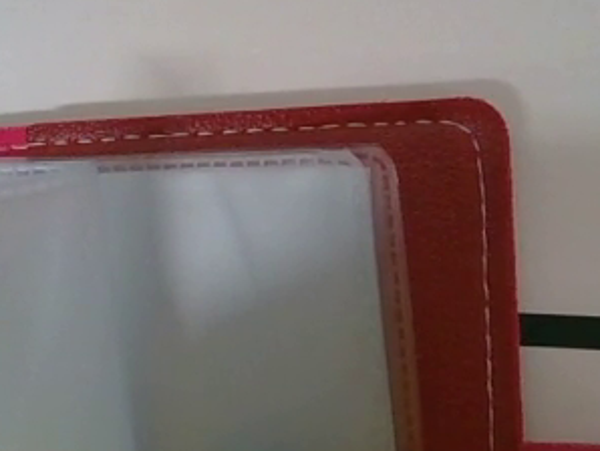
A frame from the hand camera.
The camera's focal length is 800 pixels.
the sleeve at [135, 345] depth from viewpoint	0.09 meters
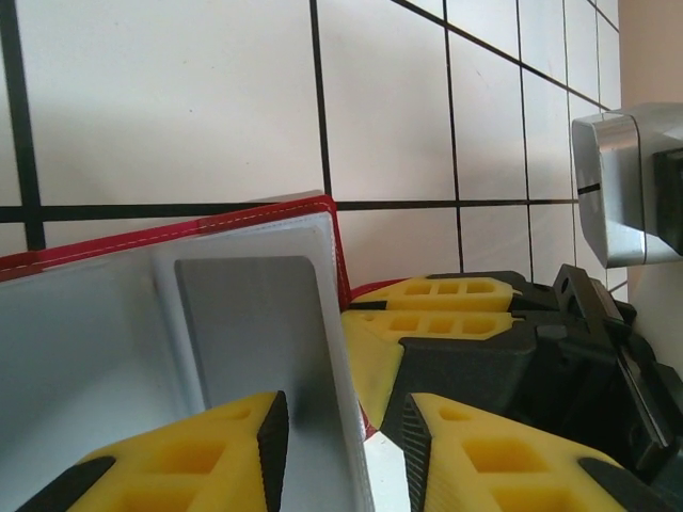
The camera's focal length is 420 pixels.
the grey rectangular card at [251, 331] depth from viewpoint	0.09 meters
